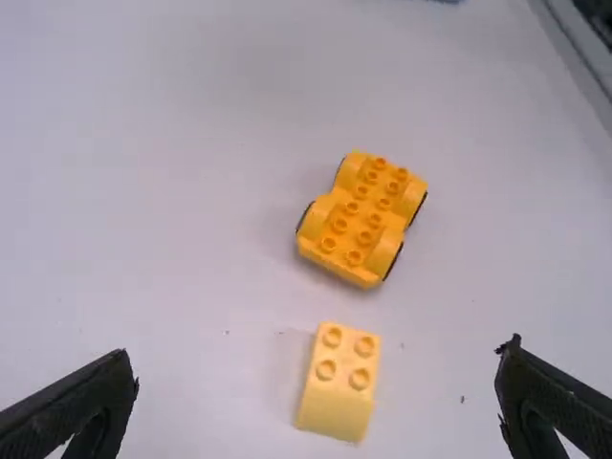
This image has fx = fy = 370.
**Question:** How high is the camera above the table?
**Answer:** 200 mm.

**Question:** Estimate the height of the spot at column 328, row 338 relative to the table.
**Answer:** 23 mm.

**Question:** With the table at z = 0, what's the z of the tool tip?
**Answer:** 103 mm.

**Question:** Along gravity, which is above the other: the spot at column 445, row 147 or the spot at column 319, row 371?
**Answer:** The spot at column 319, row 371.

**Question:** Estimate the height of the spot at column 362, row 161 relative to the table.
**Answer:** 31 mm.

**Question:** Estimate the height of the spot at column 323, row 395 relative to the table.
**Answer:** 20 mm.

